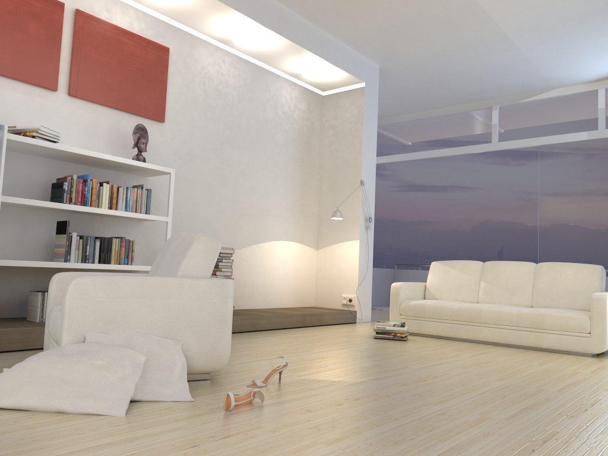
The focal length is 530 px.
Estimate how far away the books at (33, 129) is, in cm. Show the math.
Endpoints: (7, 127), (59, 132)
Real size: about 41.8 cm
Size in pixels = sqrt((59 - 7)^2 + (132 - 127)^2) = 52 px
Distance from the camera = focal length * real size / size in pixels = 530 * 41.8 / 52 = 426.0 cm
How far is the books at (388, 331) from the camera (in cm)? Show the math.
Endpoints: (373, 330), (407, 331)
Real size: about 35.0 cm
Size in pixels = sqrt((407 - 373)^2 + (331 - 330)^2) = 34 px
Distance from the camera = focal length * real size / size in pixels = 530 * 35.0 / 34 = 545.6 cm
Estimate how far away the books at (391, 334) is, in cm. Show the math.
Endpoints: (374, 334), (408, 335)
Real size: about 34.5 cm
Size in pixels = sqrt((408 - 374)^2 + (335 - 334)^2) = 34 px
Distance from the camera = focal length * real size / size in pixels = 530 * 34.5 / 34 = 537.8 cm
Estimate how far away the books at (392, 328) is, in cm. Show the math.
Endpoints: (373, 329), (407, 329)
Real size: about 34.6 cm
Size in pixels = 407 - 373 = 34 px
Distance from the camera = focal length * real size / size in pixels = 530 * 34.6 / 34 = 539.4 cm
